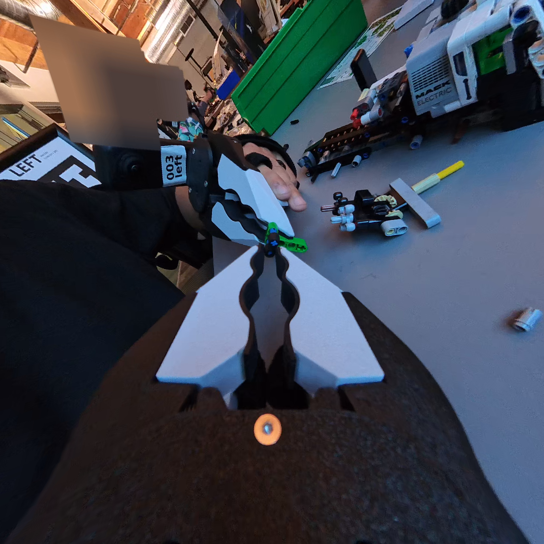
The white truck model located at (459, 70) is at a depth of 13.1 cm.
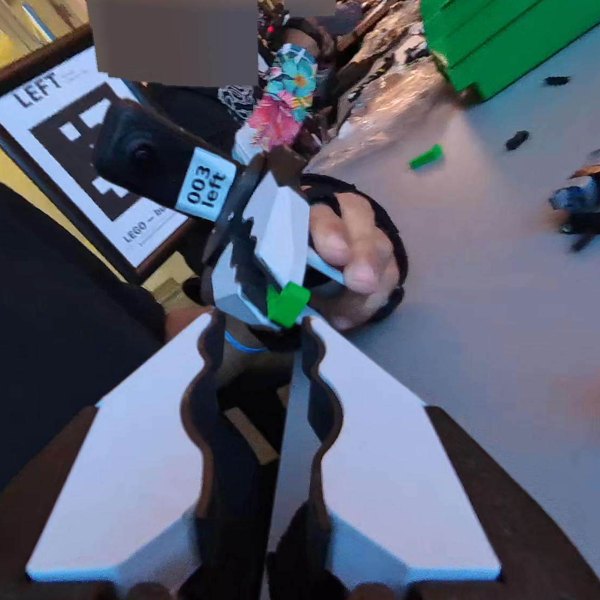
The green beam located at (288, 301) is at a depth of 14.6 cm.
